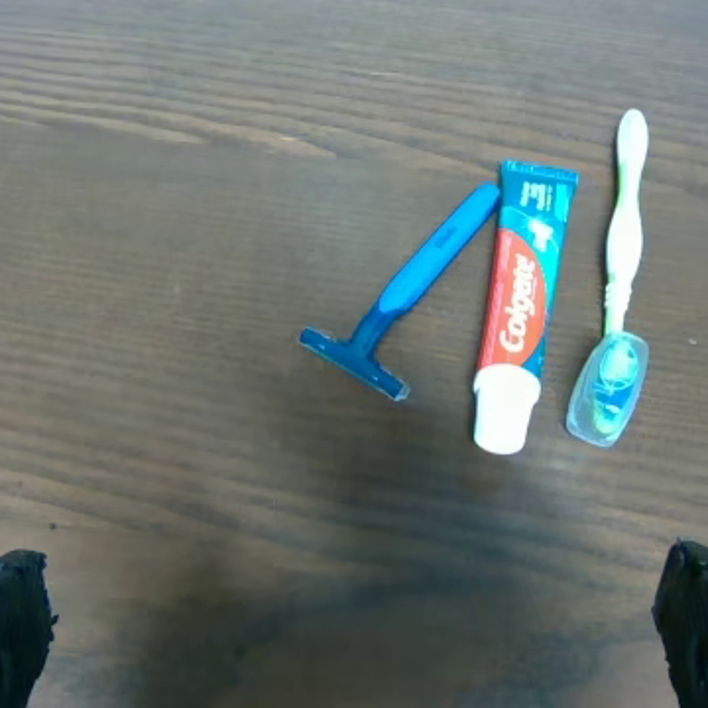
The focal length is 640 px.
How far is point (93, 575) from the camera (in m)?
0.190
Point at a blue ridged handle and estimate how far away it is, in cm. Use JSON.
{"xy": [421, 272], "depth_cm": 23.8}
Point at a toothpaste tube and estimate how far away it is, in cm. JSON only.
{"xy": [539, 187], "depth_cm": 27.1}
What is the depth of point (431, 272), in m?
0.240
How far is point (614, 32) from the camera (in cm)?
36.1
